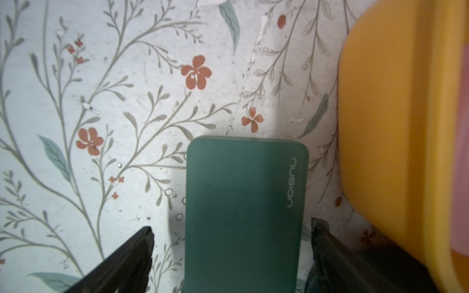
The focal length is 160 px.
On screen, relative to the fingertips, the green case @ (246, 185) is higher.
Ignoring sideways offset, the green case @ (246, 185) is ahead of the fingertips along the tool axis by 1 cm.
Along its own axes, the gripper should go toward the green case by 1 cm to the right and 3 cm up.
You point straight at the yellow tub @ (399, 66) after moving 7 cm to the right and 8 cm up.
